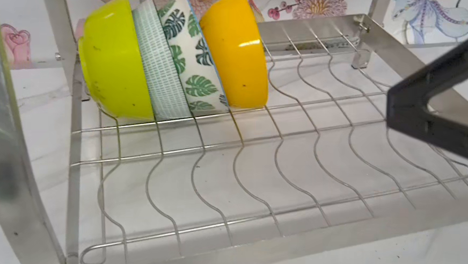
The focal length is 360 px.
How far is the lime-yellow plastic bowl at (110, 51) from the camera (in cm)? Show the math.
Actual span ≈ 5.4 cm
Edges: (82, 69), (141, 56)
Span in the image = √((141 - 82)² + (69 - 56)²) = 60 px
Distance = focal length × actual span / span in the image = 360 × 5.4 / 60 = 32.4 cm
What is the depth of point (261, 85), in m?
0.34
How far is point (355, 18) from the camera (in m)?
0.48
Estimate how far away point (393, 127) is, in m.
0.14
